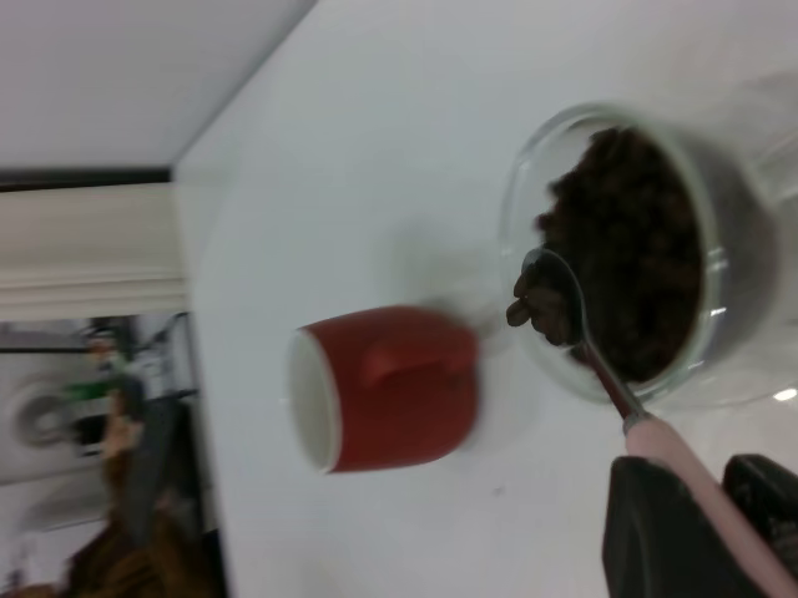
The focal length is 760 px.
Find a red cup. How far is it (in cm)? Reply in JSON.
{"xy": [383, 391], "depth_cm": 37.4}
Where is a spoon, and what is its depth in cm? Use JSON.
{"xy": [754, 553], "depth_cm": 11.4}
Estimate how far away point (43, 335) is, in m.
2.292
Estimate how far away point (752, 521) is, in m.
0.117
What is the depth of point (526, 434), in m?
0.380
